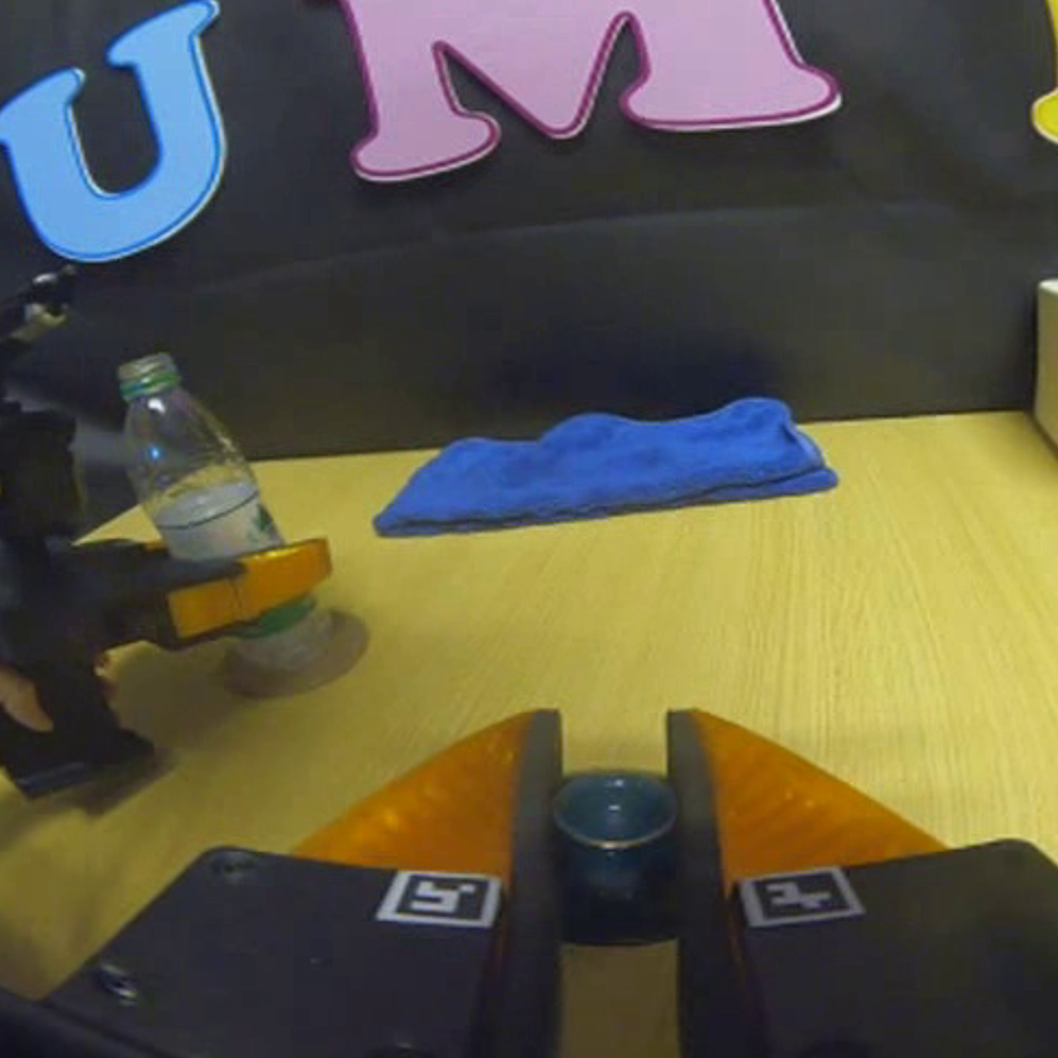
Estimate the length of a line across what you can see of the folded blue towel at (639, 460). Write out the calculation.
Physical size ≈ 33.9 cm
Opposite edges: (401, 488), (811, 441)
Size in pixels = √((811 − 401)² + (488 − 441)²) = 413 px
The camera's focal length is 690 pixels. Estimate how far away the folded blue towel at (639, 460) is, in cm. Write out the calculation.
Distance from the camera = focal length × physical size / size in pixels = 690 × 33.9 / 413 = 56.6 cm
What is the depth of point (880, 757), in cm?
24.9
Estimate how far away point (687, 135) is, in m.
0.46
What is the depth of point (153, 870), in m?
0.21
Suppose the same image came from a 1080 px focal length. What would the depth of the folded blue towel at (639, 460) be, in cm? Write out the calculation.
Distance from the camera = focal length × physical size / size in pixels = 1080 × 33.9 / 413 = 88.6 cm
